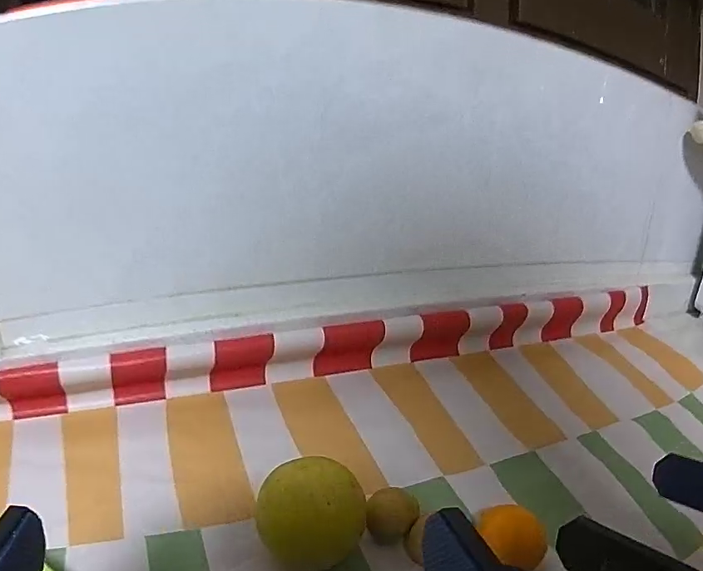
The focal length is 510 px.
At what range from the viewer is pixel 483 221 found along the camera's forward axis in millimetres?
382

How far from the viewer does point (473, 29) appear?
1.034ft

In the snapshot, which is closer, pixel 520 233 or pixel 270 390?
pixel 270 390

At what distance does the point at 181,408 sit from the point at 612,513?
27.3cm

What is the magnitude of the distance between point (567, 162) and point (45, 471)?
1.439 feet

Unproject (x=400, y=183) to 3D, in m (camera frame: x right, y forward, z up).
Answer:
(0.034, 0.339, 0.069)

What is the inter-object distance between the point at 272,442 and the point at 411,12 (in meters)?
0.280

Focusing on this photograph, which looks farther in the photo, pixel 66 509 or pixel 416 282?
pixel 416 282

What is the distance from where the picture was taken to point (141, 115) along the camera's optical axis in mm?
255

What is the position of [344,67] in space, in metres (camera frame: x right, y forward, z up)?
(0.001, 0.292, 0.133)

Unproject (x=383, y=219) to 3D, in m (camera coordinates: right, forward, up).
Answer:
(0.023, 0.345, 0.045)

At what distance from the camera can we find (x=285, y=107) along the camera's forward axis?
0.944 ft

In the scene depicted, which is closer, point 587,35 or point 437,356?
point 437,356

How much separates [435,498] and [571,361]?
0.211m

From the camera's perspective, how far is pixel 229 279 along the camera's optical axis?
12.45 inches

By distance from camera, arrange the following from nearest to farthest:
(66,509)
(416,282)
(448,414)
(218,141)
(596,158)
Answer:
(66,509) → (218,141) → (448,414) → (416,282) → (596,158)

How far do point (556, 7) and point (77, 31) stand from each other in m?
0.407

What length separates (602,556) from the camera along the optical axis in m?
0.123

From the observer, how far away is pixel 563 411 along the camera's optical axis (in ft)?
1.114

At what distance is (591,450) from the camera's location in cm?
30.3

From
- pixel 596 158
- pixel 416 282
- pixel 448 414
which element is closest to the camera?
pixel 448 414

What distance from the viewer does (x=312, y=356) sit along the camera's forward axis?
334mm

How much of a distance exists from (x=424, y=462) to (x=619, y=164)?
0.334 metres
